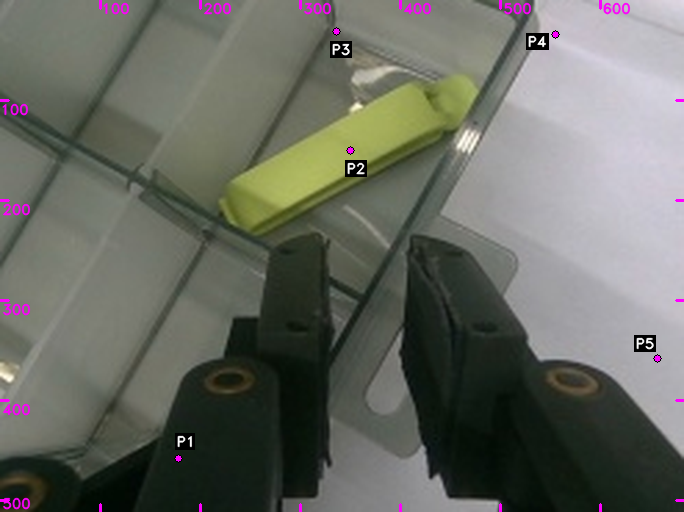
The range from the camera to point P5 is 5.3 inches.
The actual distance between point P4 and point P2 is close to 2.4 inches.
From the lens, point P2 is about 5.5 inches away.
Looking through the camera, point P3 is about 6.2 inches away.
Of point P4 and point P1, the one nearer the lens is point P1.
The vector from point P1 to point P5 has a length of 4.6 inches.
